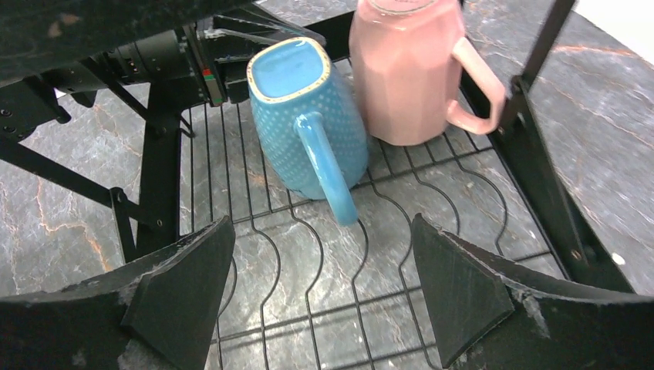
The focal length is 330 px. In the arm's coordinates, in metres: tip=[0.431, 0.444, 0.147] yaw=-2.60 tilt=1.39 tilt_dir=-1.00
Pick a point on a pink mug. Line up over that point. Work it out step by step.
Pink mug: at (412, 49)
Going straight down, the gripper lands at: (349, 285)
Gap right in the picture ≈ 0.056 m
Gap up in the picture ≈ 0.125 m
Picture right, in the arm's axes = (cos(yaw), sin(yaw)) = (cos(-2.60), sin(-2.60)) = (-0.857, -0.516)
Picture up, in the arm's axes = (-sin(yaw), cos(yaw)) = (0.516, -0.857)
Move = gap right × picture right + gap up × picture up = 0.056 × (-0.857, -0.516) + 0.125 × (0.516, -0.857) = (0.017, -0.136) m
Goal = tip + move = (0.431, 0.444) + (0.017, -0.136) = (0.448, 0.308) m
Distance to move = √(0.017² + (-0.136)²) = 0.137 m
Lined up already (within 0.02 m)? 0.137 ≥ 0.02, so no
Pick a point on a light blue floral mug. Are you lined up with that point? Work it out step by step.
Light blue floral mug: at (307, 117)
Going straight down, the gripper lands at: (349, 285)
Gap right in the picture ≈ -0.009 m
Gap up in the picture ≈ 0.066 m
Picture right, in the arm's axes = (cos(yaw), sin(yaw)) = (cos(-2.60), sin(-2.60)) = (-0.857, -0.516)
Picture up, in the arm's axes = (-sin(yaw), cos(yaw)) = (0.516, -0.857)
Move = gap right × picture right + gap up × picture up = -0.009 × (-0.857, -0.516) + 0.066 × (0.516, -0.857) = (0.042, -0.052) m
Goal = tip + move = (0.431, 0.444) + (0.042, -0.052) = (0.473, 0.392) m
Distance to move = √(0.042² + (-0.052)²) = 0.067 m
Lined up (within 0.02 m)? 0.067 ≥ 0.02, so no
